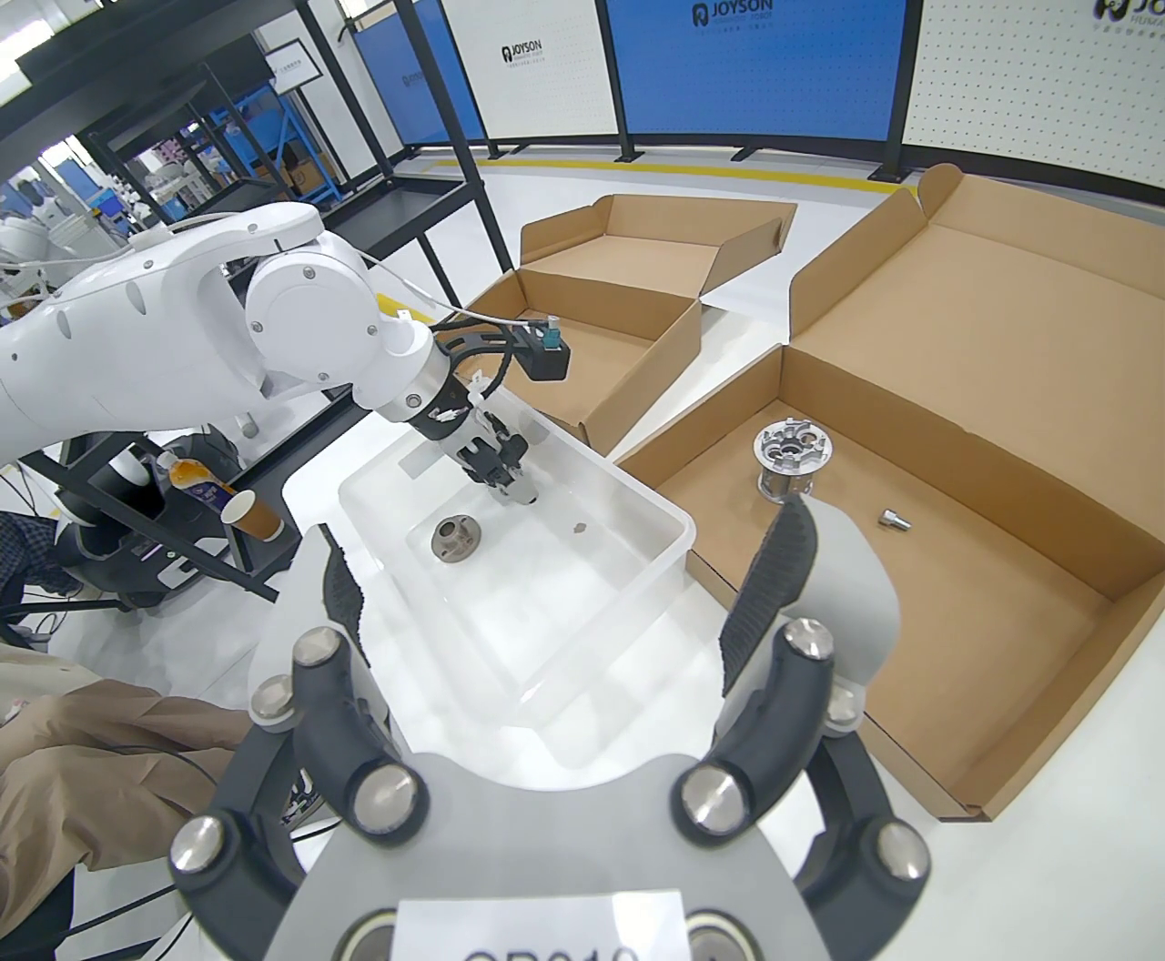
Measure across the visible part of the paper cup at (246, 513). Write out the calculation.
Actual size ≈ 11.2 cm
Endpoints: (231, 499), (272, 539)
Apparent size = sqrt((272 - 231)^2 + (539 - 499)^2) = 57 px
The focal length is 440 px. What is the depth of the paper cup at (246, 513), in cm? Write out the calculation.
Distance = focal length * actual size / apparent size = 440 * 11.2 / 57 = 86.5 cm
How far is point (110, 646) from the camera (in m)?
1.430
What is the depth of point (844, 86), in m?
1.471
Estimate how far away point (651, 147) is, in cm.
232.8
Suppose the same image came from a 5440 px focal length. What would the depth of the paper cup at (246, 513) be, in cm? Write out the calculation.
Distance = focal length * actual size / apparent size = 5440 * 11.2 / 57 = 1068.9 cm
